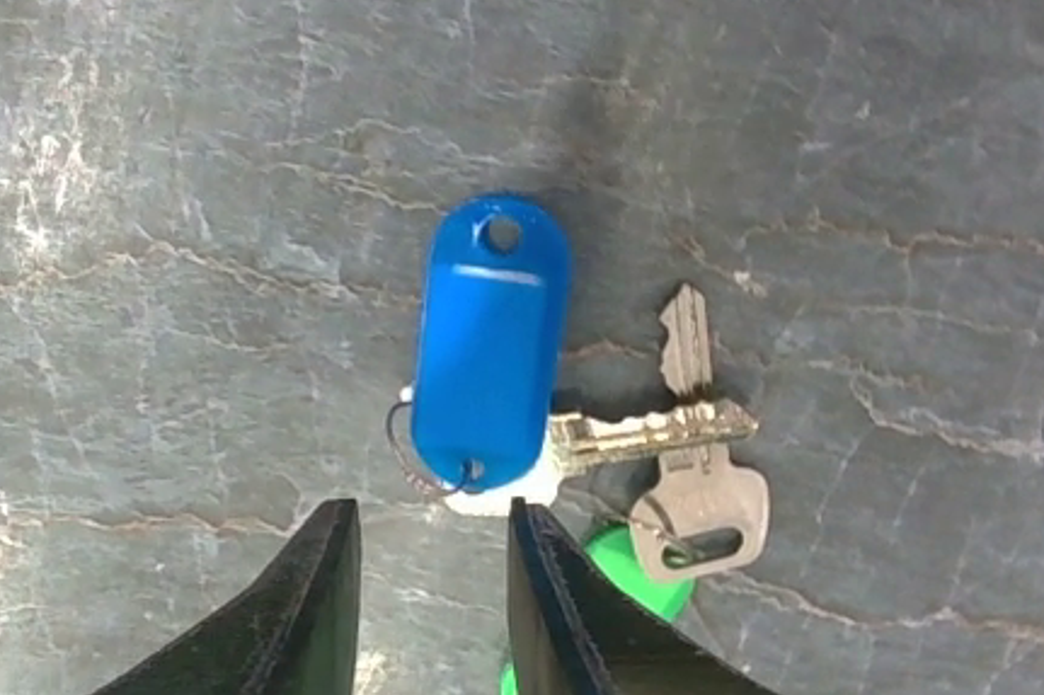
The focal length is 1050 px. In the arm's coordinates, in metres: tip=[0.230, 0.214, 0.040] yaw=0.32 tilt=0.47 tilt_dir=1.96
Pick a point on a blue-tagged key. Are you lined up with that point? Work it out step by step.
Blue-tagged key: at (490, 345)
Going straight down, the gripper lands at: (437, 456)
Gap right in the image ≈ 0.008 m
Gap up in the image ≈ 0.018 m
Image right, in the arm's axes = (cos(yaw), sin(yaw)) = (cos(0.32), sin(0.32)) = (0.949, 0.315)
Image up, in the arm's axes = (-sin(yaw), cos(yaw)) = (-0.315, 0.949)
Move = gap right × image right + gap up × image up = 0.008 × (0.949, 0.315) + 0.018 × (-0.315, 0.949) = (0.002, 0.020) m
Target = tip + move = (0.230, 0.214) + (0.002, 0.020) = (0.232, 0.234) m
Distance to move = √(0.002² + 0.020²) = 0.02010 m
Lined up (within 0.02 m)? 0.02010 ≥ 0.02, so no
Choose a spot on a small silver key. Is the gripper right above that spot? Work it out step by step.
Small silver key: at (703, 502)
Going straight down, the gripper lands at: (437, 456)
Gap right in the image ≈ 0.045 m
Gap up in the image ≈ -0.012 m
Image right, in the arm's axes = (cos(yaw), sin(yaw)) = (cos(0.32), sin(0.32)) = (0.949, 0.315)
Image up, in the arm's axes = (-sin(yaw), cos(yaw)) = (-0.315, 0.949)
Move = gap right × image right + gap up × image up = 0.045 × (0.949, 0.315) + (-0.012) × (-0.315, 0.949) = (0.046, 0.003) m
Target = tip + move = (0.230, 0.214) + (0.046, 0.003) = (0.276, 0.217) m
Distance to move = √(0.046² + 0.003²) = 0.046 m
Lined up (within 0.02 m)? 0.046 ≥ 0.02, so no
